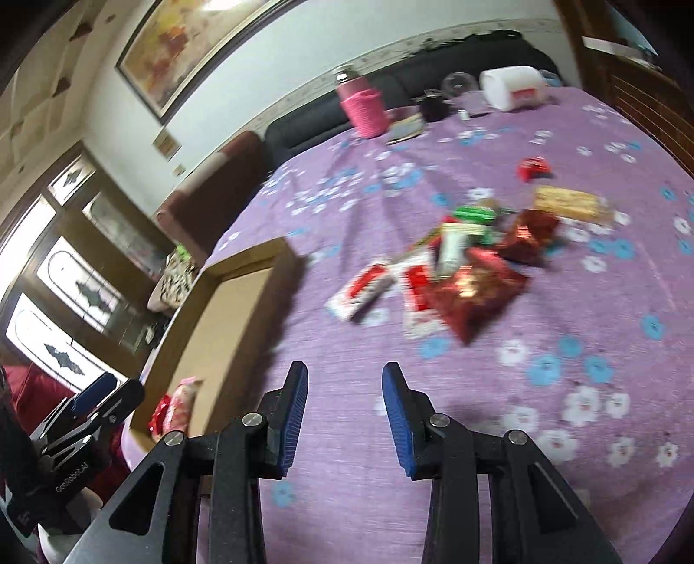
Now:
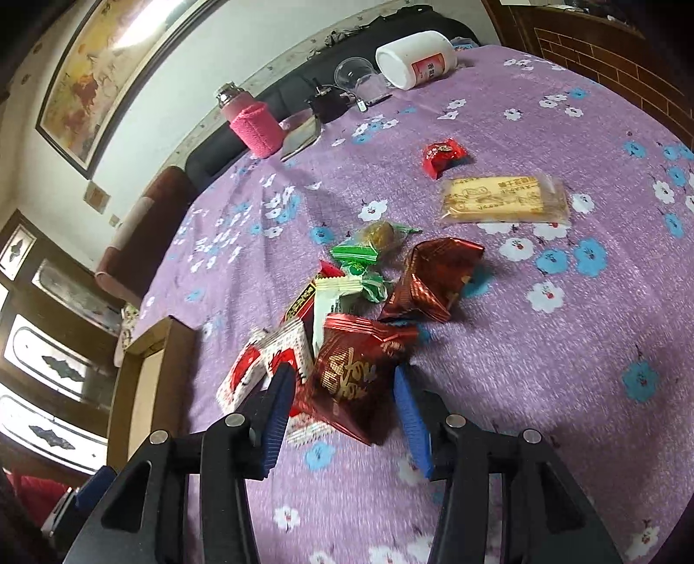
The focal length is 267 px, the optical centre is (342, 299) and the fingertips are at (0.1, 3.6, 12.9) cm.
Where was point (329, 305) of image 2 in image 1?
[460, 239]
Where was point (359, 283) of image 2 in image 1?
[482, 230]
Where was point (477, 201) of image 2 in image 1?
[556, 201]
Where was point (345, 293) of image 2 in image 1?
[471, 233]
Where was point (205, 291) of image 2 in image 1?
[312, 229]
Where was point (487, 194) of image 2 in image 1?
[562, 198]
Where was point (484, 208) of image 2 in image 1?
[559, 206]
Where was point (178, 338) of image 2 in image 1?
[287, 257]
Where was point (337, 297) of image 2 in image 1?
[466, 235]
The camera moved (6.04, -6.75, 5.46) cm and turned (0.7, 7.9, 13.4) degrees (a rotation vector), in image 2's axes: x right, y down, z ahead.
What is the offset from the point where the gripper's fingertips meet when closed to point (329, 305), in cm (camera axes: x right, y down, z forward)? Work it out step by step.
Match in image 1: (460, 239)
Lens distortion: too large to triangulate
Depth ≈ 15.4 cm
Right of the camera = (x − centre x) × depth ÷ focal length = (329 − 342) × 15.4 ÷ 267 = -0.7 cm
Down from the camera = (y − centre y) × depth ÷ focal length = (305 − 299) × 15.4 ÷ 267 = 0.3 cm
From the fingertips = (right, down, depth) − fingertips = (-0.7, 0.3, 15.4) − (0.1, 3.6, 12.9) = (-0.8, -3.3, 2.5) cm
Between the fingers? no
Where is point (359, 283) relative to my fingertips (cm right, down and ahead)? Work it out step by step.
Match in image 1: (482, 230)
Lens distortion: too large to triangulate
Depth ≈ 15.5 cm
Right of the camera = (x − centre x) × depth ÷ focal length = (359 − 342) × 15.5 ÷ 267 = 1.0 cm
Down from the camera = (y − centre y) × depth ÷ focal length = (283 − 299) × 15.5 ÷ 267 = -0.9 cm
From the fingertips = (right, down, depth) − fingertips = (1.0, -0.9, 15.5) − (0.1, 3.6, 12.9) = (0.9, -4.5, 2.6) cm
Between the fingers? no
